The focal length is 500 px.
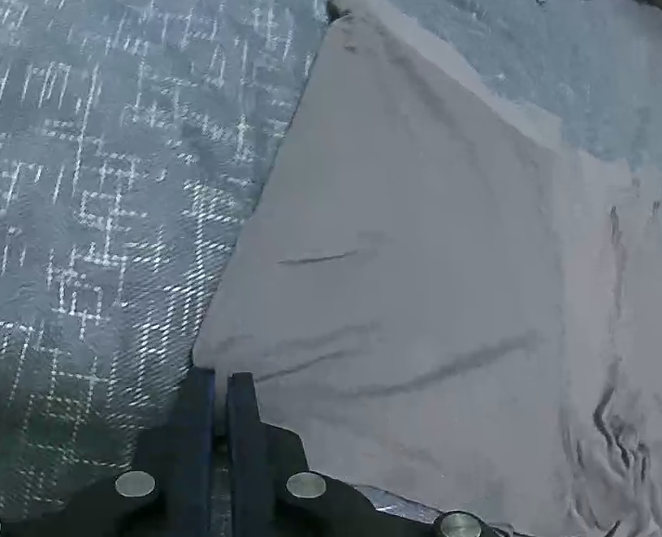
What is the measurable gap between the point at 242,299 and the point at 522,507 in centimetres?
14.0

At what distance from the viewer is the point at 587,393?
8.70 inches

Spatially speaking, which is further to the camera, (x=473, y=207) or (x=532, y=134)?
(x=532, y=134)

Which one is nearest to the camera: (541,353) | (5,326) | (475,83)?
(5,326)

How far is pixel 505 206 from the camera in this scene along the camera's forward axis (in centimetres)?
22.3

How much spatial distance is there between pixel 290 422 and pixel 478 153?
15.1 cm

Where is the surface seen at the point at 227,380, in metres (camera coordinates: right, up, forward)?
(-0.027, -0.030, 0.130)

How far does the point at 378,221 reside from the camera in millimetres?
177

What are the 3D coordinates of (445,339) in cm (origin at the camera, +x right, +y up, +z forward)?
(4.2, -2.5, 17.8)

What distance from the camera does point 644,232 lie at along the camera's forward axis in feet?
1.06

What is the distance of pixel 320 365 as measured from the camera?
0.15 meters

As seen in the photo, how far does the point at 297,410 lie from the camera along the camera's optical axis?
5.46 inches

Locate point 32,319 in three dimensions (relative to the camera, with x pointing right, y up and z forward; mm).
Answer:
(-72, -13, 107)

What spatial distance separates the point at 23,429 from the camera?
3.86 inches

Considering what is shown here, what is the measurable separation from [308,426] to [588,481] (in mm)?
159

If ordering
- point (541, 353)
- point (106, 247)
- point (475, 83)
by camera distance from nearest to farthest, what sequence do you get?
point (106, 247) → point (541, 353) → point (475, 83)

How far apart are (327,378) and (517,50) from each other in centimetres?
29.8

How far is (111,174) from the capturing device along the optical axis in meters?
0.13

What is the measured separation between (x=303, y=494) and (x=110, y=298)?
0.07 meters

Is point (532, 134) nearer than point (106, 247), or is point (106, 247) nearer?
point (106, 247)

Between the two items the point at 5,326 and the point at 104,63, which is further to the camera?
the point at 104,63

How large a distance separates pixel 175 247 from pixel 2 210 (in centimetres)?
4.9

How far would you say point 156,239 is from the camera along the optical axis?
0.432 ft
